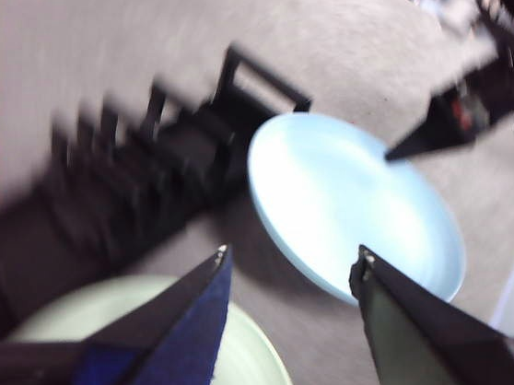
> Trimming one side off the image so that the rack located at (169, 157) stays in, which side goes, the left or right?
right
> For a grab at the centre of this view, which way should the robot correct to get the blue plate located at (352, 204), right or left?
right
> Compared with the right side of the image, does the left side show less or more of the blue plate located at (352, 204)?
less
